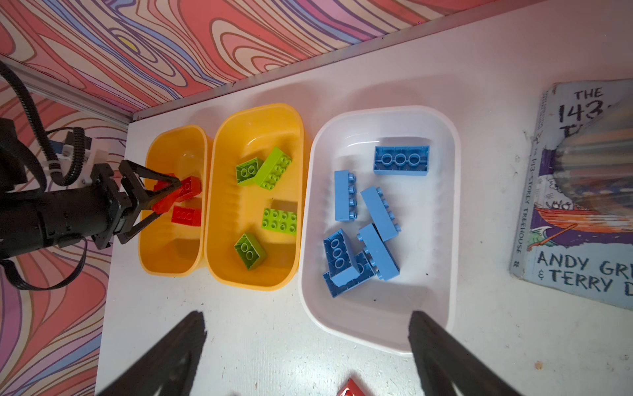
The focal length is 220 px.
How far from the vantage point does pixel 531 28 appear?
0.869ft

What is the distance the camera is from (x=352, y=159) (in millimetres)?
327

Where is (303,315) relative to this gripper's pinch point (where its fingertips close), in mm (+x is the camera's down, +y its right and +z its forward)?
(116, -1, 238)

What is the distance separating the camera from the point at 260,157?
399 mm

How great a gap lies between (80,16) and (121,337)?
1.937 ft

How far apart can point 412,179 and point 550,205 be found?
12.8 centimetres

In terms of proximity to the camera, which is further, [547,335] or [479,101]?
[479,101]

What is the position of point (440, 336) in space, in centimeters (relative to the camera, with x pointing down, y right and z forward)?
(4.4, 4.7, 7.6)

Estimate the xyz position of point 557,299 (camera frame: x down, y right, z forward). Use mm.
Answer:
(97, 258, 225)

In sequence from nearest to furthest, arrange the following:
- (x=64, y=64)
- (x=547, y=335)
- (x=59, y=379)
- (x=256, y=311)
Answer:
(x=547, y=335)
(x=256, y=311)
(x=64, y=64)
(x=59, y=379)

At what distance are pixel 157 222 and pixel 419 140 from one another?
18.87 inches

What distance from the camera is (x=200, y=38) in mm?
386

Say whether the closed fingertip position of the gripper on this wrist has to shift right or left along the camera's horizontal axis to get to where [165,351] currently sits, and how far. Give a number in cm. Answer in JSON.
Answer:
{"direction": "left", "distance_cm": 4.3}

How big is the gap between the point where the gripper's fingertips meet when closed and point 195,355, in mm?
43

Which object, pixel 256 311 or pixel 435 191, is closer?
pixel 435 191

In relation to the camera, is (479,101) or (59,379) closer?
(479,101)

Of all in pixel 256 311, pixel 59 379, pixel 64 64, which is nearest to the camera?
pixel 256 311

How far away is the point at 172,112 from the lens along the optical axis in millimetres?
531

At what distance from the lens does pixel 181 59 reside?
434 millimetres

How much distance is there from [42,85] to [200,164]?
1.302 feet

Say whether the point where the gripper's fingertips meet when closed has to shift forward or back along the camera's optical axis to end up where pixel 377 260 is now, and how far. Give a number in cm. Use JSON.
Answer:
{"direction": "forward", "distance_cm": 17.4}

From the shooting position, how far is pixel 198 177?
45.6 cm

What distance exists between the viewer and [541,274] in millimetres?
216

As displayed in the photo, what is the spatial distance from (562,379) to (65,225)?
533 millimetres

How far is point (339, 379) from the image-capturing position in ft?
0.984

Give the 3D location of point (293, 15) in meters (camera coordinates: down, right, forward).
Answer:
(-0.260, -0.016, 0.338)

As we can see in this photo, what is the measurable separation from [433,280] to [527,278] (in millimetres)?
83
